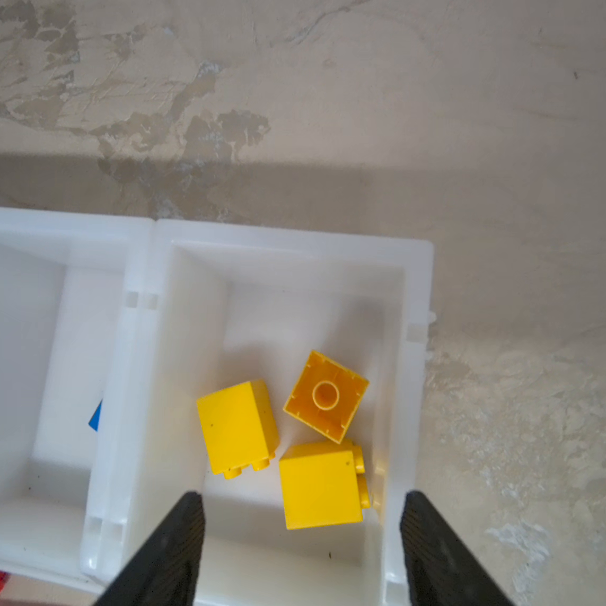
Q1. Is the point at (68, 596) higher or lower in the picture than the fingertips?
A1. Lower

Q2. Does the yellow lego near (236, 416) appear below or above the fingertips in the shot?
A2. Above

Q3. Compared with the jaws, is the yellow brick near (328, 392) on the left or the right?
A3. Right

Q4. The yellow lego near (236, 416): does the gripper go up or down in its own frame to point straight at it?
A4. Down

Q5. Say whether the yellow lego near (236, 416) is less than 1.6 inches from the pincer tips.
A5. No

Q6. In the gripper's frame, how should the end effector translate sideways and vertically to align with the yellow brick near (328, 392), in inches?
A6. 0.6 inches to the right, 1.1 inches down

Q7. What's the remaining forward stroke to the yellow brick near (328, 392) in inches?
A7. Approximately 3.2 inches

